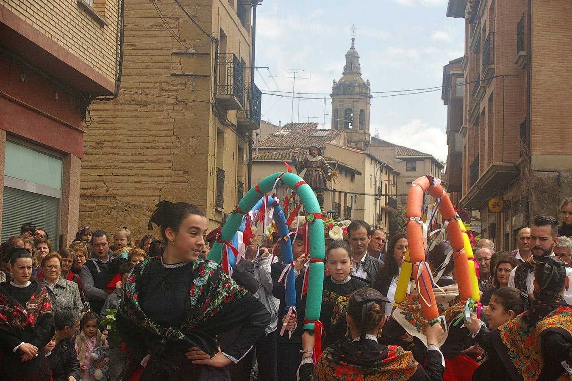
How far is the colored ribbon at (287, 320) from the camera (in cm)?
677.0
